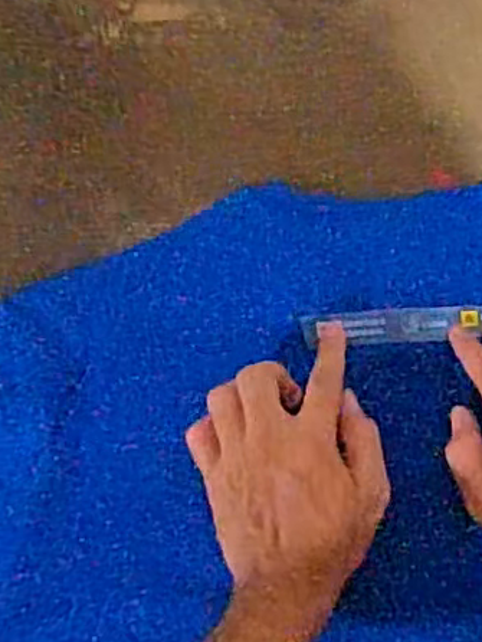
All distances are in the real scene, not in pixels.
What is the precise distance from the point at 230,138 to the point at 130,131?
0.218 ft

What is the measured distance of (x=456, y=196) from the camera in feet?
1.79

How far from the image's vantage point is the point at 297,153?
56.2 centimetres

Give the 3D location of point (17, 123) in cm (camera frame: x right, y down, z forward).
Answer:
(-14.1, -12.8, 57.7)

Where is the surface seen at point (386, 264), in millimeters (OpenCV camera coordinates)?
(94, -37, 547)

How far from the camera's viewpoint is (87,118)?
57.8 cm

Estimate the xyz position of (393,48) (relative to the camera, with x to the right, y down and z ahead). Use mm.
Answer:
(102, -181, 558)

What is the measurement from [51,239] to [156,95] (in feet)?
0.38

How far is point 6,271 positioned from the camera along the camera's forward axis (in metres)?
0.57

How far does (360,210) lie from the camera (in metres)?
0.55

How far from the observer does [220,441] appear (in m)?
0.50

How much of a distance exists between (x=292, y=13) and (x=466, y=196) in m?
0.17

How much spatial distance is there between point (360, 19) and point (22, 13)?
8.73 inches

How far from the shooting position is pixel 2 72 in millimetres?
580

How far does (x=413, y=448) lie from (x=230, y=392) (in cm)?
12.0

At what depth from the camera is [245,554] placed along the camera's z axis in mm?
490

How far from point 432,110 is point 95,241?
0.771 feet

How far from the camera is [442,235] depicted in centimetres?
54.5
